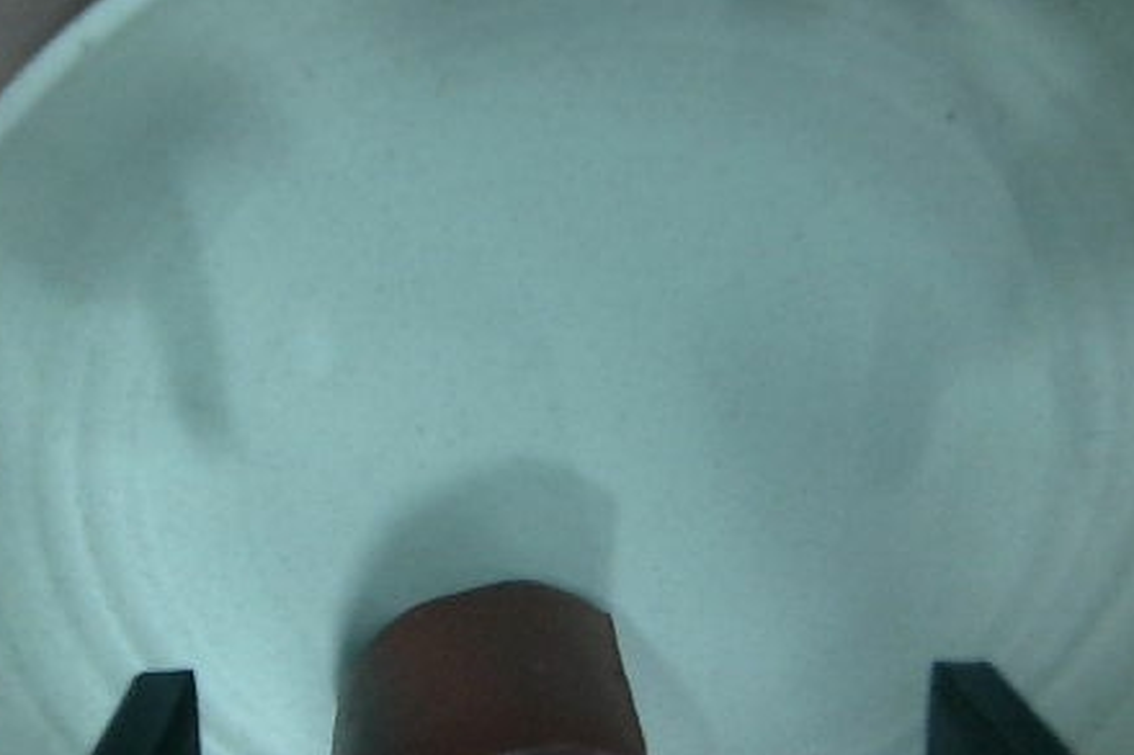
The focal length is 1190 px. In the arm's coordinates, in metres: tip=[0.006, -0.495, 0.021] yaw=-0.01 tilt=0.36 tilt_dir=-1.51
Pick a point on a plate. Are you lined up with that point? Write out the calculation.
Plate: pixel (710, 212)
Going straight down, the gripper lands at: (555, 694)
Error right in the picture: about 0.021 m
Error up in the picture: about 0.059 m
Picture right, in the arm's axes = (cos(yaw), sin(yaw)) = (cos(-0.01), sin(-0.01)) = (1.000, -0.010)
Picture up, in the arm's axes = (-sin(yaw), cos(yaw)) = (0.010, 1.000)
Move = error right * picture right + error up * picture up = 0.021 * (1.000, -0.010) + 0.059 * (0.010, 1.000) = (0.022, 0.059) m
New position = tip + move = (0.006, -0.495) + (0.022, 0.059) = (0.028, -0.436) m
Distance to move = sqrt(0.022^2 + 0.059^2) = 0.063 m
Lined up (within 0.02 m)? 0.063 >= 0.02, so no
